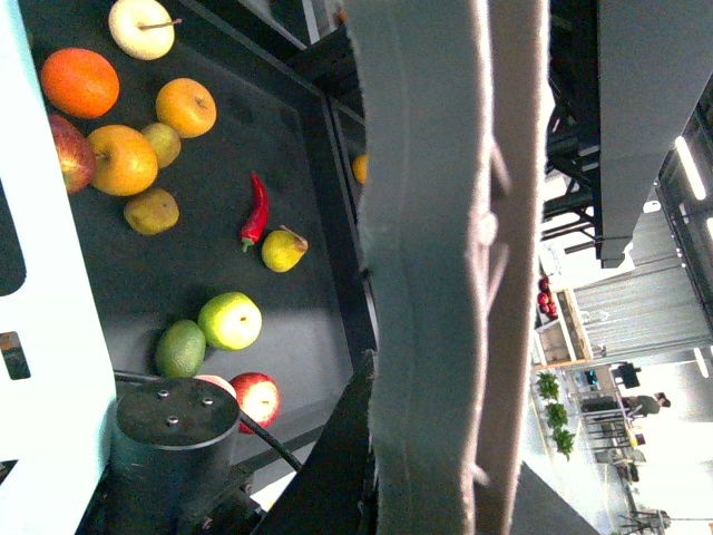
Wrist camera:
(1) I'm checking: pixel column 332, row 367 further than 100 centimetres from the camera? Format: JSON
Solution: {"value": false}
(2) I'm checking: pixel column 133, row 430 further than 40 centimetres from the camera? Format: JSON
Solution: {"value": false}
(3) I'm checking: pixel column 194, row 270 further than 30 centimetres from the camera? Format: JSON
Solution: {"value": true}
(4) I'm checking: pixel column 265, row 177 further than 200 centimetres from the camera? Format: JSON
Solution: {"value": false}
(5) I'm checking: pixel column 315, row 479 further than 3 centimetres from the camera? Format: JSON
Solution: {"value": true}
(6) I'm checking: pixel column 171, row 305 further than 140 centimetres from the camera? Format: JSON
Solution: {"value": false}
